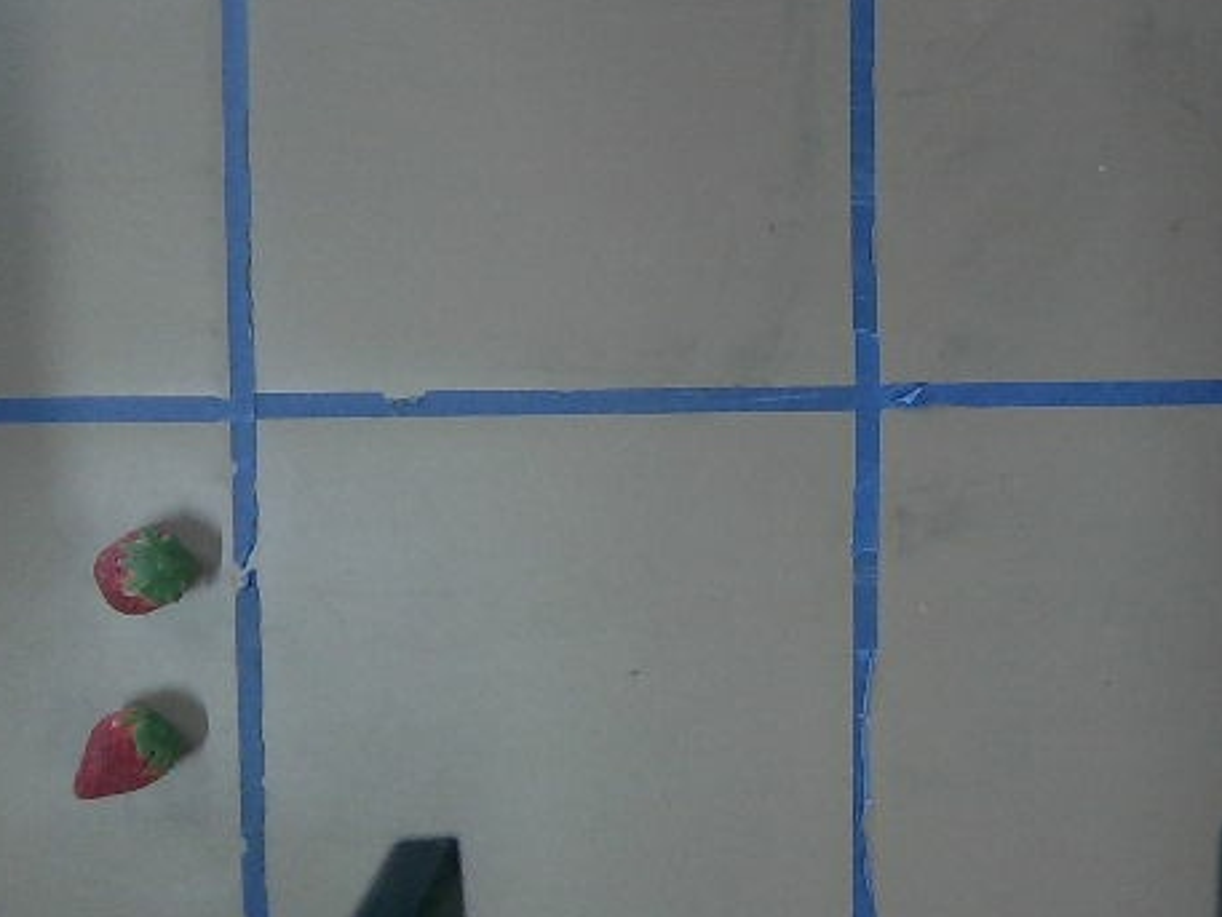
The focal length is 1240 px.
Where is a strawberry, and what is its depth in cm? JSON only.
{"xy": [137, 744], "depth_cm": 47.1}
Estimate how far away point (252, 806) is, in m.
0.491
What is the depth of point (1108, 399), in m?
0.497
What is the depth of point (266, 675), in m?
0.489
